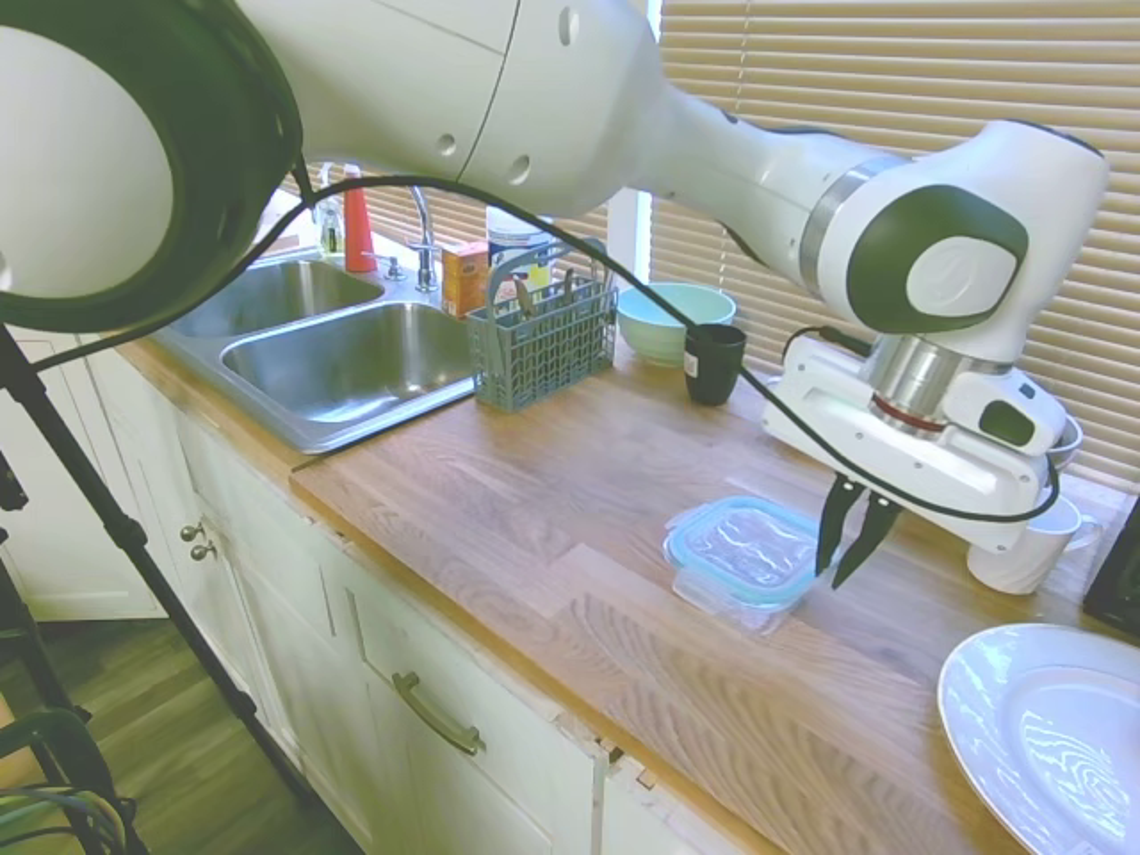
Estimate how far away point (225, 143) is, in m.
0.210
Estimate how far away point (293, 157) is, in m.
0.238
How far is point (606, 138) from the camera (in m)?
0.289
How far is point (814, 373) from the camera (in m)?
0.526
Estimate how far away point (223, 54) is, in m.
0.214
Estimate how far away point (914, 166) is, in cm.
37.5
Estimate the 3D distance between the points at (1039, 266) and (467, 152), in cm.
33.5
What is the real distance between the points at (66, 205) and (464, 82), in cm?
13.7
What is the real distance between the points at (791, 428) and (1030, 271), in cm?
19.3
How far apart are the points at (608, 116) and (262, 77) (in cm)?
12.9
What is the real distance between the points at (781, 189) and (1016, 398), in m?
0.194
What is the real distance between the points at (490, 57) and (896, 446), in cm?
38.5
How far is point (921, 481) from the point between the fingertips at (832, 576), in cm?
12.3
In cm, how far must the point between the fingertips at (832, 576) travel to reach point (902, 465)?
12.4
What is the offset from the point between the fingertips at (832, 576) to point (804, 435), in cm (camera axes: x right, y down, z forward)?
-3.4, -11.6, -3.3
